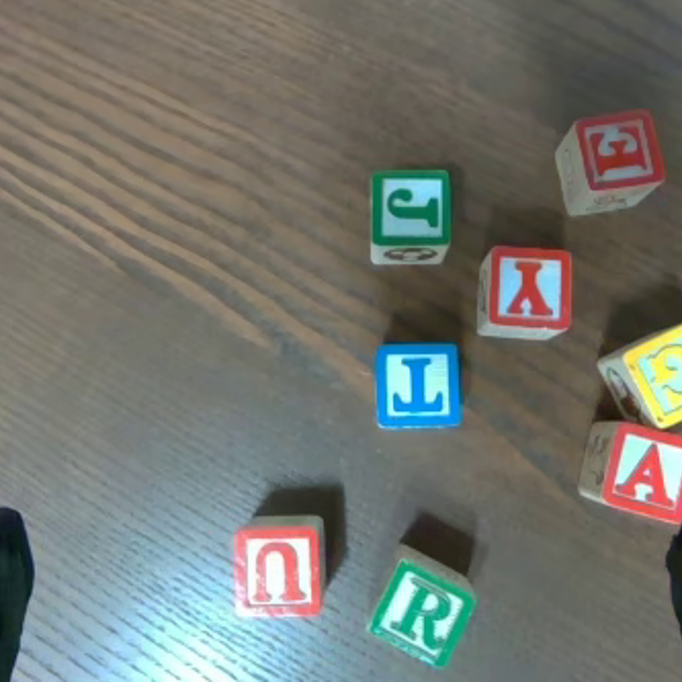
**How much do the fingers need to go left or right to get in line with the yellow-topped cube at (664, 377)?
A. 116 mm right
B. 116 mm left**
A. 116 mm right

**In which lateral direction, left or right, does the red-lettered cube at (279, 541) sit relative to the gripper?
A. right
B. left**
B. left

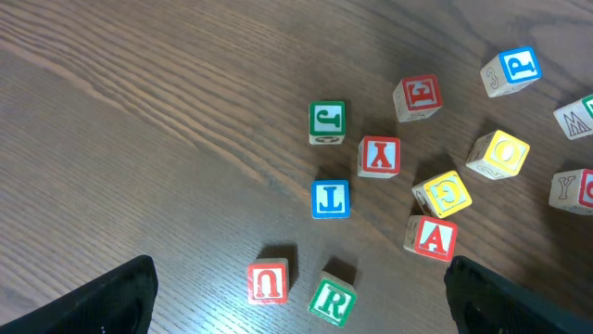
**How much do the fingers need to go left or right to get in line with the yellow-topped cube at (441, 194)?
A. 114 mm left
B. 114 mm right**
B. 114 mm right

**In which lateral direction, left or right, does the red-lettered cube at (269, 269) sit relative to the gripper?
A. left
B. right**
A. left

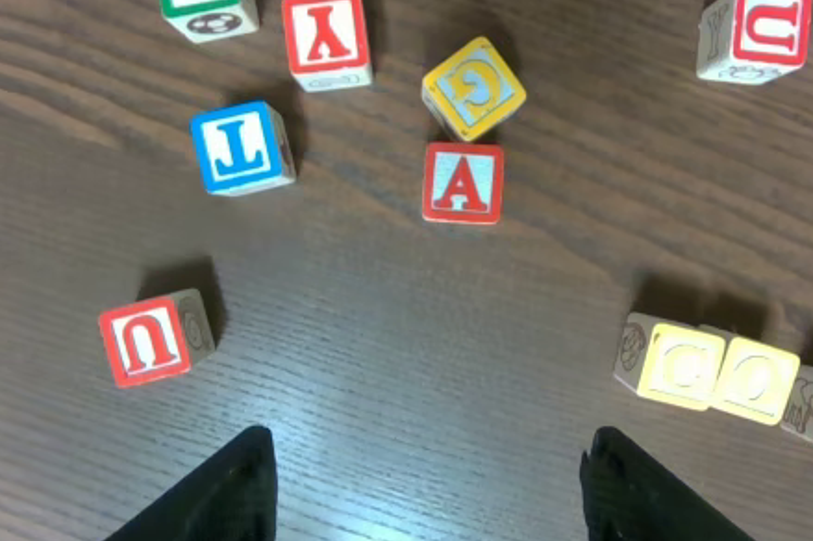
**How much do the fingers need to go left or right to get in line with the red-lettered cube at (321, 15)?
A. 39 mm left
B. 39 mm right**
A. 39 mm left

**In which lateral direction, left or right, does the yellow-topped cube at (473, 91) sit relative to the gripper?
A. right
B. left**
A. right

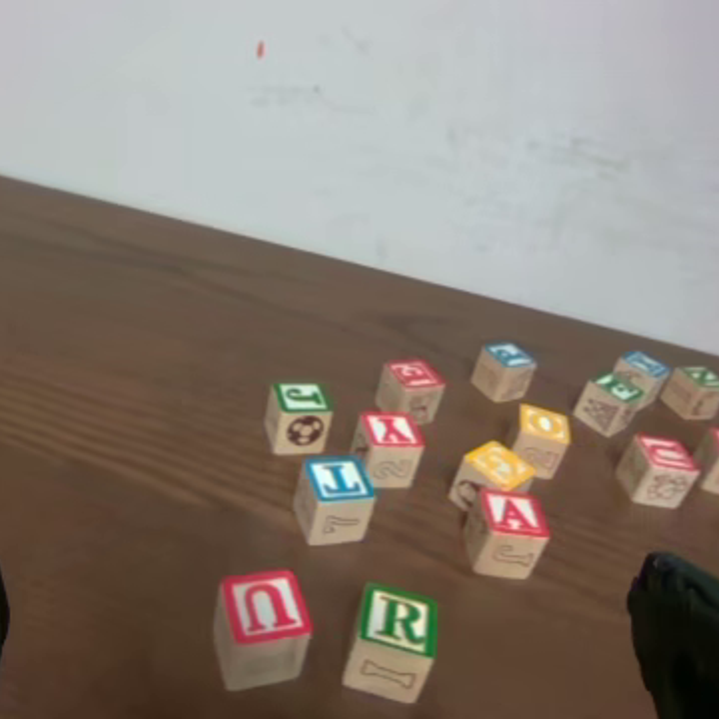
**How much do the fingers need to go left or right to get in line with the red-lettered cube at (262, 628)? Answer in millimetres.**
18 mm left

